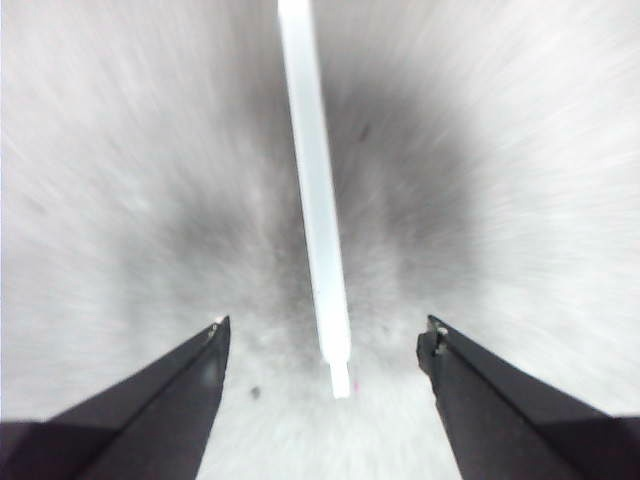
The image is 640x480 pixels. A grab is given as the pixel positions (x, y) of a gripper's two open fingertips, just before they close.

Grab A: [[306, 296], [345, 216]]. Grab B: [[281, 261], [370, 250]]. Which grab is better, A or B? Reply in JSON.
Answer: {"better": "B", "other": "finger_hits_object"}

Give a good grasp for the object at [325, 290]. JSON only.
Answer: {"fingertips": [[288, 285], [367, 276]]}

